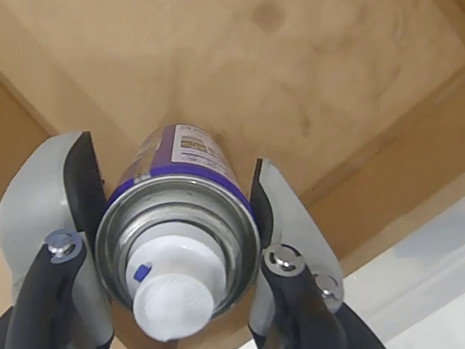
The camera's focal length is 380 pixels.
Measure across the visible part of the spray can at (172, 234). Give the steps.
Real size ~ 4.7 cm
Endpoints: (104, 285), (238, 186)
Size in pixels = sqrt((238 - 104)**2 + (285 - 186)**2) = 167 px
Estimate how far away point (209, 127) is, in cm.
20.2
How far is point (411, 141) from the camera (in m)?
0.173
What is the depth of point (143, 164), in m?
0.119
